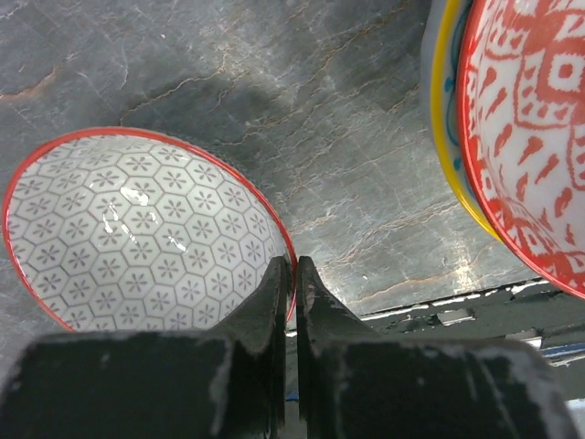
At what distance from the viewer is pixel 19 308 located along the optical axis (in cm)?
23.5

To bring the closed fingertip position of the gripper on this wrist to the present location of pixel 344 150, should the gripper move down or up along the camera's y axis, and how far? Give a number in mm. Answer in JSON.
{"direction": "up", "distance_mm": 52}

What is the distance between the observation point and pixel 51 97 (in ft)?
0.541

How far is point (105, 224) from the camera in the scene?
0.169m

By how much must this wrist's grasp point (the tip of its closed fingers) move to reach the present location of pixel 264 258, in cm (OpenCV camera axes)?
(-1.4, 0.0, 2.2)

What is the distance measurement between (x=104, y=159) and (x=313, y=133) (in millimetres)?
95

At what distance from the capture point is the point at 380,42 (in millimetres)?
148

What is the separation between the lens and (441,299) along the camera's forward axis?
0.215 m

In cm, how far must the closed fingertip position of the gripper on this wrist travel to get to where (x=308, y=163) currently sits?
5.4

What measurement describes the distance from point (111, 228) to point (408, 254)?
0.507 feet

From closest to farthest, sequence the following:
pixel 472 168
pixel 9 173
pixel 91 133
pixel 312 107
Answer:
pixel 472 168 → pixel 91 133 → pixel 312 107 → pixel 9 173

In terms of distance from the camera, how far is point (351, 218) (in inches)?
7.46

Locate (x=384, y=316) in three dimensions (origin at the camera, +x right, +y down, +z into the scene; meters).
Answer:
(0.054, 0.061, 0.223)

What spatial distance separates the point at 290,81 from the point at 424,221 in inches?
3.89

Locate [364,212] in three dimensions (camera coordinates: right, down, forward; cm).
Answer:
(3.5, -0.3, 18.8)

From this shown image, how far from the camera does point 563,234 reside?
10.5 cm

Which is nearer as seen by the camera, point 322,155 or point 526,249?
point 526,249

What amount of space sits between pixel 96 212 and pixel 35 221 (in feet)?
0.081

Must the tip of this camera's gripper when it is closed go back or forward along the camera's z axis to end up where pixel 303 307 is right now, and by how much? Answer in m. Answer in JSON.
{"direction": "back", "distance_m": 0.056}

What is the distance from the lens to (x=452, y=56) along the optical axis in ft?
0.271

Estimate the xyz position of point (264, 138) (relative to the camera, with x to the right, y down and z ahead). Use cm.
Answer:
(-1.6, -3.8, 17.0)

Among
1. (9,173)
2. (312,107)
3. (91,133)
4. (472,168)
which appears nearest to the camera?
(472,168)

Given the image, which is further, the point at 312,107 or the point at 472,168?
the point at 312,107

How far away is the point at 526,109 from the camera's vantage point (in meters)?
0.114

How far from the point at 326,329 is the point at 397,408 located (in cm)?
4.8

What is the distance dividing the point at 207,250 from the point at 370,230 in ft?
0.283
